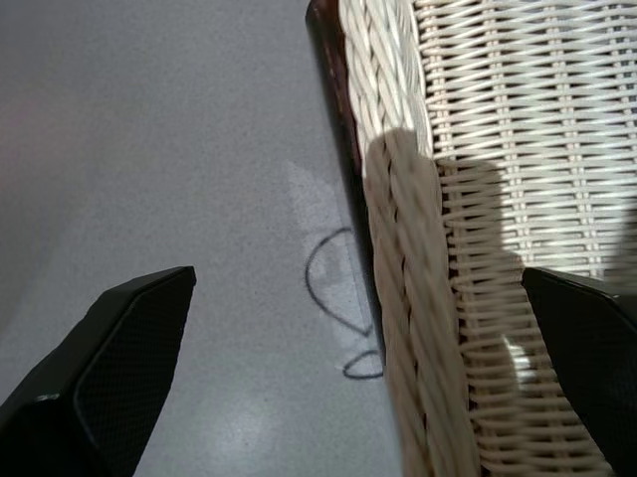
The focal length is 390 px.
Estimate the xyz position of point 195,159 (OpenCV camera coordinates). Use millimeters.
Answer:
(-183, -127, 596)

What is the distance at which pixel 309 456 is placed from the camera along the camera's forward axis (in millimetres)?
531

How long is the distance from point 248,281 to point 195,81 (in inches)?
12.56

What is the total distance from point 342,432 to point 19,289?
0.615m

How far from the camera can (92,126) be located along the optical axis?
65.9 centimetres

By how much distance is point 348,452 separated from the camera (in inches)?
20.35

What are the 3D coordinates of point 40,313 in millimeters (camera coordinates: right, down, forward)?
(-479, 125, 672)

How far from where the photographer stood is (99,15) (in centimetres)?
66.5

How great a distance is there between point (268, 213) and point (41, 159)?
1.484ft

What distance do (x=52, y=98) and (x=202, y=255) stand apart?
0.420 m

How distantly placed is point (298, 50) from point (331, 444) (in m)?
0.549

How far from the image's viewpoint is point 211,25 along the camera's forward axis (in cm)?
59.5

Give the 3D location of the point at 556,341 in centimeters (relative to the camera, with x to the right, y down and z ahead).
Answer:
(5.7, 2.3, 9.1)

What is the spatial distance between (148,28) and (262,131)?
0.279m

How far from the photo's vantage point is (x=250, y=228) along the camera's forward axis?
0.573m

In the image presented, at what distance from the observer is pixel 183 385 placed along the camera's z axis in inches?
23.23

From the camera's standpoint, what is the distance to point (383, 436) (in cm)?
50.6

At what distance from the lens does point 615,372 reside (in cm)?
7.2
